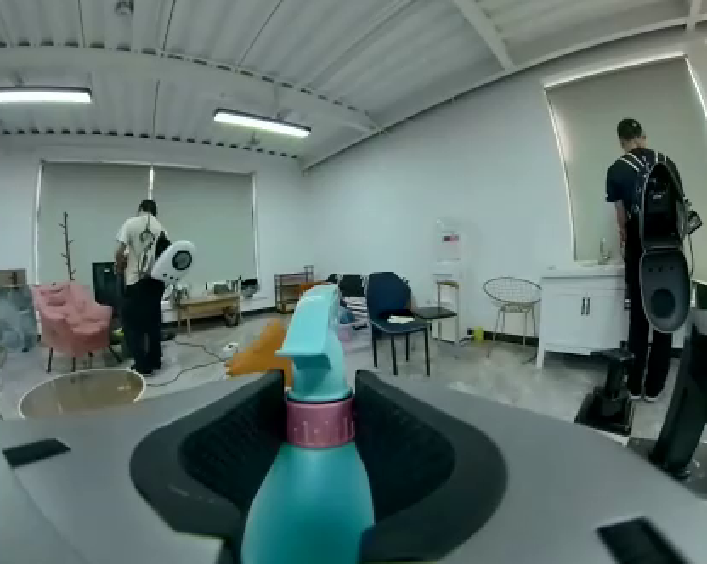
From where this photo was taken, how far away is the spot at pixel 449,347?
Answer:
around 2.68 meters
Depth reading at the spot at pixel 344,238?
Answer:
around 4.22 meters
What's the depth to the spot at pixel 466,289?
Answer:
around 2.88 meters
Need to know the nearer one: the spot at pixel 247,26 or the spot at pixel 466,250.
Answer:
the spot at pixel 247,26
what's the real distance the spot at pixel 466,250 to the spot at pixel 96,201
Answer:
around 5.09 meters
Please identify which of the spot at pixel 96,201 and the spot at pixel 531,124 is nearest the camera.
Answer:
the spot at pixel 531,124
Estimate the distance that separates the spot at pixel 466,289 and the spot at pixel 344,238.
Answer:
around 2.13 meters
